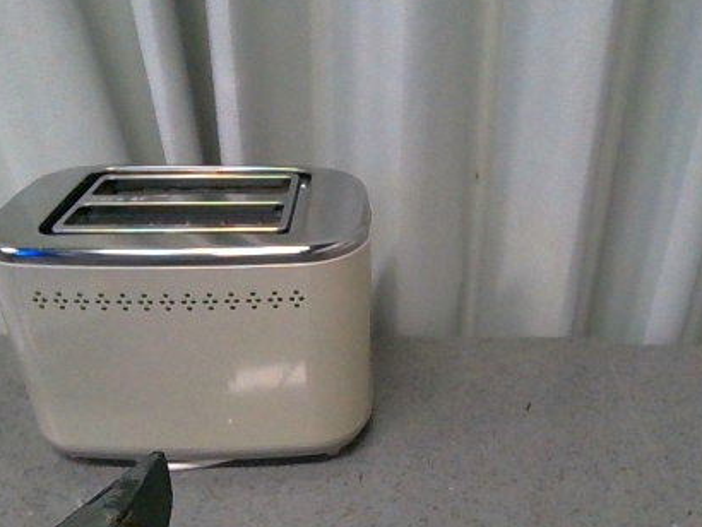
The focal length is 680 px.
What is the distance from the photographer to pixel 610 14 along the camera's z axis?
51.9 cm

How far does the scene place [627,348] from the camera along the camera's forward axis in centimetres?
65.0

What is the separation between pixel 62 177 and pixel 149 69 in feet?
0.38

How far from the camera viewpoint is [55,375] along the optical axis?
1.514ft

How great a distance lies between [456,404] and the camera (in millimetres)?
570

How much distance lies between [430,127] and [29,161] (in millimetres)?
345

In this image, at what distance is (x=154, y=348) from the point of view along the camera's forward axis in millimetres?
445

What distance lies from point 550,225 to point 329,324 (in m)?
0.27

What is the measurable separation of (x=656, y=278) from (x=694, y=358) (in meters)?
0.09

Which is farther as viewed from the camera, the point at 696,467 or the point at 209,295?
the point at 696,467

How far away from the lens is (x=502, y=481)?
0.48m

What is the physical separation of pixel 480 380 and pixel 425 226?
153 millimetres

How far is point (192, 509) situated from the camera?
0.47 metres

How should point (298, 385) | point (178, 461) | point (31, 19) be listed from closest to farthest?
point (298, 385) < point (178, 461) < point (31, 19)

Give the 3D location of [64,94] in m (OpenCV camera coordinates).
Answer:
(-0.231, -0.135, 0.572)

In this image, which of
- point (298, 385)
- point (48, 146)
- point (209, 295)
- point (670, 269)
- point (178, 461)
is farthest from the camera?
point (670, 269)

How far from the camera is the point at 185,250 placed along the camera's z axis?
41.5cm

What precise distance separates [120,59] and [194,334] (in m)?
0.28

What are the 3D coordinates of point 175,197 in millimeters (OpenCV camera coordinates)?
(-124, -46, 495)

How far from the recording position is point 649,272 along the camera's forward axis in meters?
0.65

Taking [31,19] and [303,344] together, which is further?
[31,19]

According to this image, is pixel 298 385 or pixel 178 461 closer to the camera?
pixel 298 385

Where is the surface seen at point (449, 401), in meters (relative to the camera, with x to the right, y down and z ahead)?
(0.085, 0.118, 0.575)
